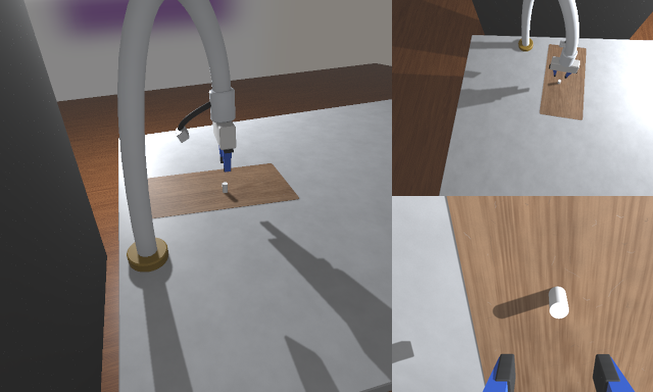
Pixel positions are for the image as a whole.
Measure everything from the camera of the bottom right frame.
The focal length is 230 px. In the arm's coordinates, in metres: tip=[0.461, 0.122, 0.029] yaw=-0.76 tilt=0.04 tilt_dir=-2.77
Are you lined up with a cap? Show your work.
Cap: at (558, 303)
Going straight down, the gripper lands at: (551, 311)
Offset right in the image ≈ 0.005 m
Offset up in the image ≈ 0.009 m
Image right, in the arm's axes = (cos(yaw), sin(yaw)) = (cos(-0.76), sin(-0.76)) = (0.725, -0.689)
Image up, in the arm's axes = (-sin(yaw), cos(yaw)) = (0.689, 0.725)
Move = offset right × image right + offset up × image up = 0.005 × (0.725, -0.689) + 0.009 × (0.689, 0.725) = (0.010, 0.003) m
New position = tip + move = (0.461, 0.122) + (0.010, 0.003) = (0.471, 0.125) m
Distance to move = √(0.010² + 0.003²) = 0.010 m
Lined up (within 0.02 m)? 0.010 < 0.02, so yes
